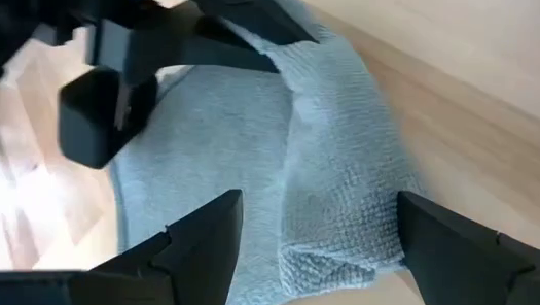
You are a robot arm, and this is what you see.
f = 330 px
Depth comparison of the point at column 84, row 234 and the point at column 103, row 38: the farther is the point at column 84, row 234.
Comparing how far the point at column 253, row 294 and the point at column 235, row 138 are from the camera, the nearer is the point at column 253, row 294.
The z-distance from the camera to the point at column 419, row 272 is 3 in.
The photo places the point at column 62, row 205 at a depth of 9 in.
Measured from the camera, the point at column 23, row 201 is 10 in away.
The distance of the point at column 235, row 138 from the point at column 62, row 205 is about 6 in.
From the point at column 23, row 201 to the point at column 419, row 272 it is 11 in.
